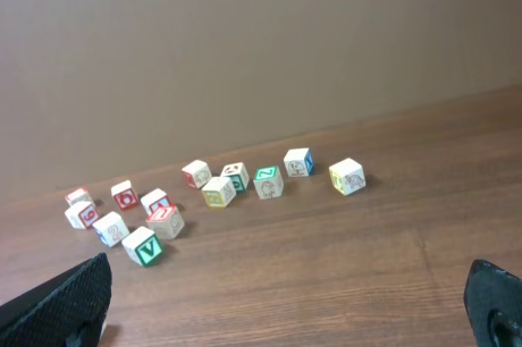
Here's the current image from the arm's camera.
Measure the sideways offset of the small pale wooden cube near (111, 228) from the jaws. (Unit: mm) Answer: left 231
Along the approach vector, what's the offset from the TCP to the small pale wooden cube near (111, 228)? (Unit: mm) Digits only. Answer: 311
